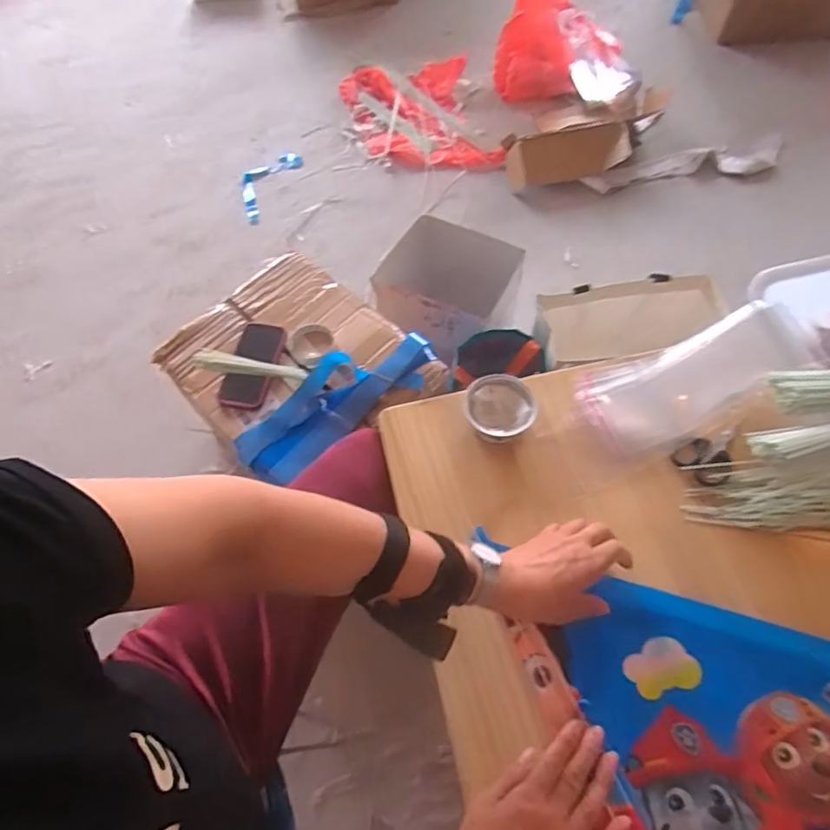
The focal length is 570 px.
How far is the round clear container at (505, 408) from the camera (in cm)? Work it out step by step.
Edges: (464, 408), (536, 408)
Real span across the line of sight ≈ 8.7 cm
Apparent span = 536 − 464 = 72 px
Depth = focal length × real span / apparent span = 570 × 8.7 / 72 = 68.9 cm
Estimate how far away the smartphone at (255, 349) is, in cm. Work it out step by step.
Edges: (268, 325), (236, 410)
Real span across the line of sight ≈ 16.0 cm
Apparent span = √((268 − 236)² + (410 − 325)²) = 91 px
Depth = focal length × real span / apparent span = 570 × 16.0 / 91 = 100.2 cm
